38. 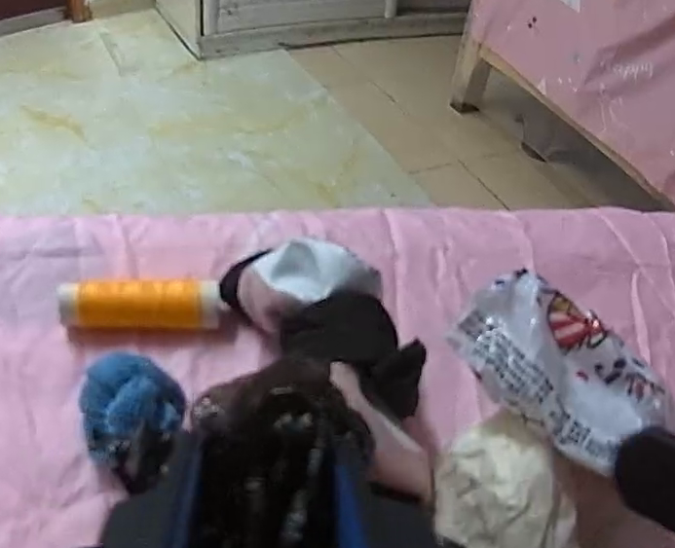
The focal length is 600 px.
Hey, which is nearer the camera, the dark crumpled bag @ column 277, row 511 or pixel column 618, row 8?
The dark crumpled bag @ column 277, row 511.
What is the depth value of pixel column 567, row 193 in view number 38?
1.656 m.
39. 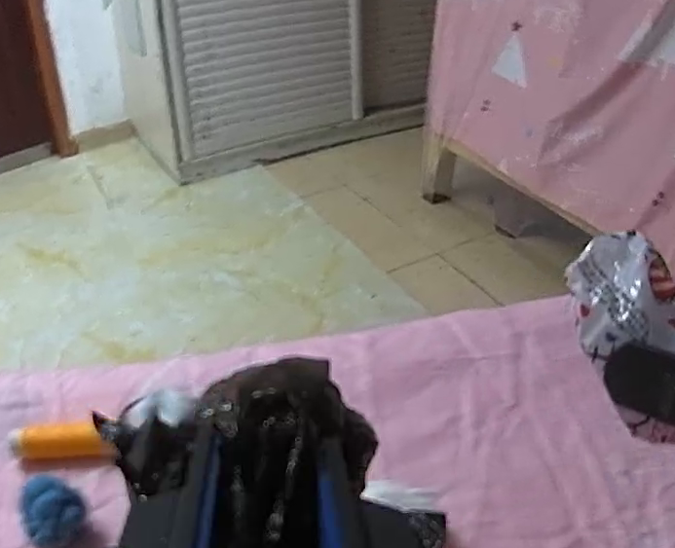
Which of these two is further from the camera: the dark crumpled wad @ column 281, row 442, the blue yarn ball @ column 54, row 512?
The blue yarn ball.
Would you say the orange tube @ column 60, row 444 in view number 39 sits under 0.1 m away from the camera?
No.
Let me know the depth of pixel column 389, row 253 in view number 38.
0.248 m.
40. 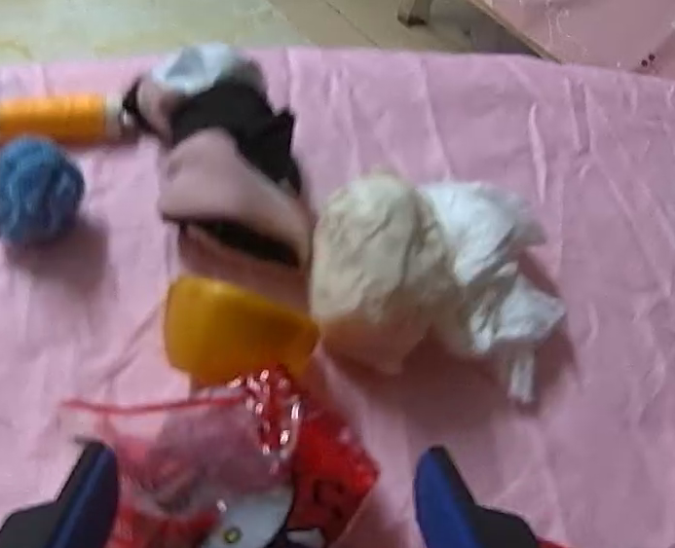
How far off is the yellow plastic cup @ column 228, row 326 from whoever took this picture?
0.139 m.
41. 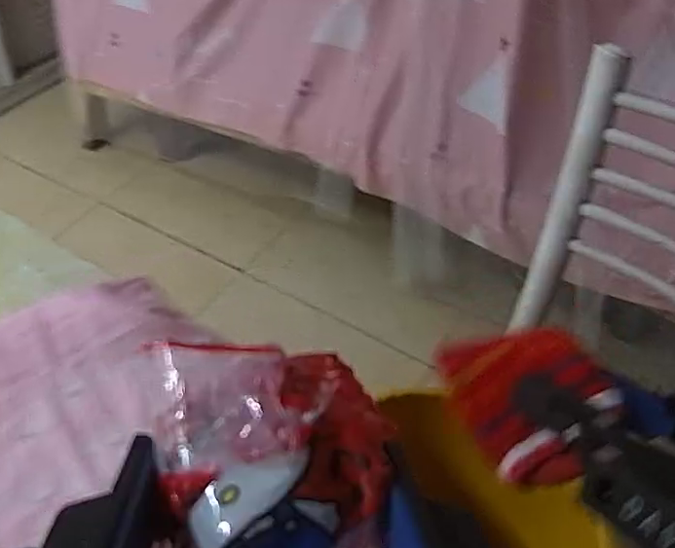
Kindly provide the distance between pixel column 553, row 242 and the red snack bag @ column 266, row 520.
0.481 m.
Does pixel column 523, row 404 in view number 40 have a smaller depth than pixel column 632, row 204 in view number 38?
Yes.
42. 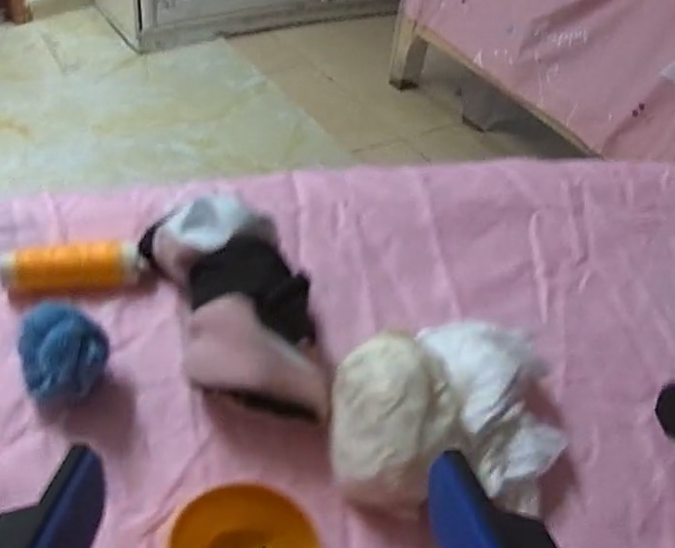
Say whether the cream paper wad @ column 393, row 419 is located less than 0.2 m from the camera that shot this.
Yes.
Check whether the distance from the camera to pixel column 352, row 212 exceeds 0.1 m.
Yes.
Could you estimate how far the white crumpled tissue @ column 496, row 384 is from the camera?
0.190 m.
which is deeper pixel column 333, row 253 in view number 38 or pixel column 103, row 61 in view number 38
Pixel column 103, row 61 in view number 38.
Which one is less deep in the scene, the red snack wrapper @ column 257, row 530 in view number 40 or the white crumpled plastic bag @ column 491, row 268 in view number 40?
The red snack wrapper.
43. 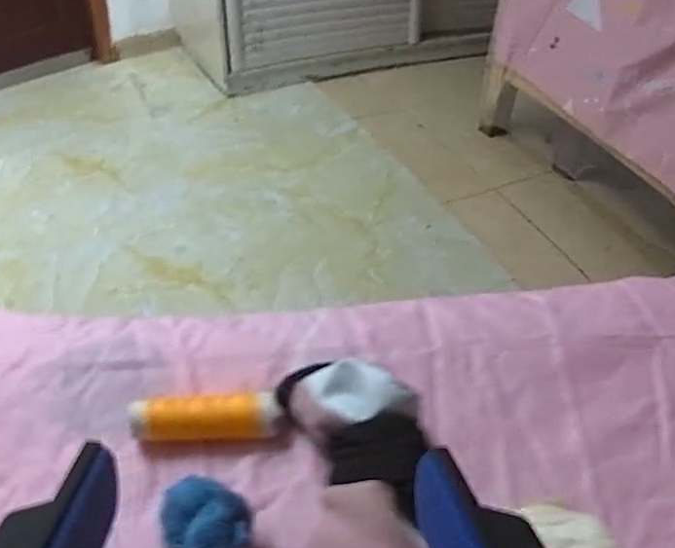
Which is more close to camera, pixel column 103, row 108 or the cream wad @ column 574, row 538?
The cream wad @ column 574, row 538.
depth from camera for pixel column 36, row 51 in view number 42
1.889 m.
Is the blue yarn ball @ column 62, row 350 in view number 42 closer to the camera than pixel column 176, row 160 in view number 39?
Yes.
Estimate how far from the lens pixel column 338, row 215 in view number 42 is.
0.273 m.
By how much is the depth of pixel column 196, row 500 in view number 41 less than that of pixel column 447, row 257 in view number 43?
1.371 m.
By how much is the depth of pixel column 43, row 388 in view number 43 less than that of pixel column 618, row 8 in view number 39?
1.013 m.
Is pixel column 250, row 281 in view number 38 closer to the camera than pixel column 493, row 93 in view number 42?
Yes.
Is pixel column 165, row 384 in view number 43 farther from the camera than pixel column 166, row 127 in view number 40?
Yes.
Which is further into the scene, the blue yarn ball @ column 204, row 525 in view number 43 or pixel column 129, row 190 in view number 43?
Pixel column 129, row 190 in view number 43.
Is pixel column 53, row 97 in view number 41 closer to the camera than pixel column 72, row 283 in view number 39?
No.
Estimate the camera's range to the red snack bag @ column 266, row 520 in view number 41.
0.095 m.
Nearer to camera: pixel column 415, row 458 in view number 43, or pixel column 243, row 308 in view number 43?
Pixel column 415, row 458 in view number 43.
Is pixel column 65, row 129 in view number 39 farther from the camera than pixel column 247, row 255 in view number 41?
Yes.
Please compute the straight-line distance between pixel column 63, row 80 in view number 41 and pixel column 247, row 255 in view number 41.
1.331 m.
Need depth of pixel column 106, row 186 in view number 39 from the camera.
2.131 m.
